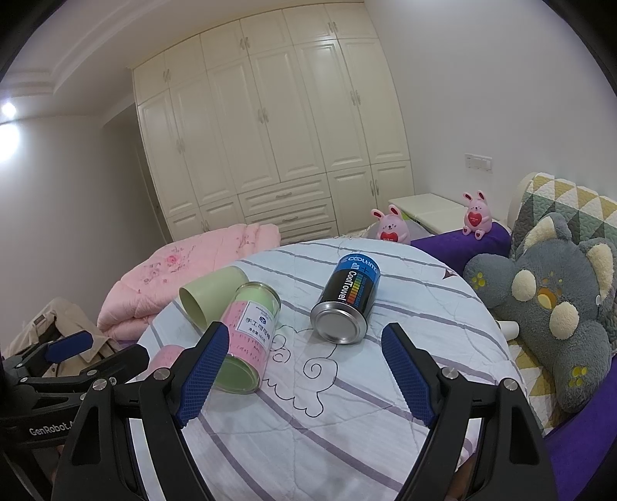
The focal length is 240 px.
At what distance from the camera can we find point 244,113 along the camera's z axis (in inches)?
65.82

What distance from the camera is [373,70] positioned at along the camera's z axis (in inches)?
59.19

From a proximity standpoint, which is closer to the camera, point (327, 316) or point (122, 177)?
point (327, 316)

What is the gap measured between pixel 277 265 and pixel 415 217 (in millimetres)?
1100

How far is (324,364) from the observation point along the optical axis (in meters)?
0.238

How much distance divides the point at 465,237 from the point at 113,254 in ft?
10.824

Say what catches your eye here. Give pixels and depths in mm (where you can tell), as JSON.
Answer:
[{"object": "jar", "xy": [246, 335], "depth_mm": 226}, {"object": "grey plush toy", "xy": [547, 308]}, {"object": "can", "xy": [347, 300], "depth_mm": 237}]

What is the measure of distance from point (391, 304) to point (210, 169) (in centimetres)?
203.6

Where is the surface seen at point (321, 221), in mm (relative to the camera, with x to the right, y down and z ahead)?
(161, -389, 2089)

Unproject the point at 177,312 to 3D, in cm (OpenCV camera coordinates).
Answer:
(-24.2, 9.2, 40.6)

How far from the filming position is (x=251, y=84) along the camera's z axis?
1.561 m

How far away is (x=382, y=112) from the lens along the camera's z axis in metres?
1.685

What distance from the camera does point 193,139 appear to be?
5.701ft

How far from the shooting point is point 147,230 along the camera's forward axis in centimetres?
294.8

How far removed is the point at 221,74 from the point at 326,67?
0.914 metres

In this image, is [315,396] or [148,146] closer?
[315,396]

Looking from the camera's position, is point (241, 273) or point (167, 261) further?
point (167, 261)

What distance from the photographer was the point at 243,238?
1.405 meters
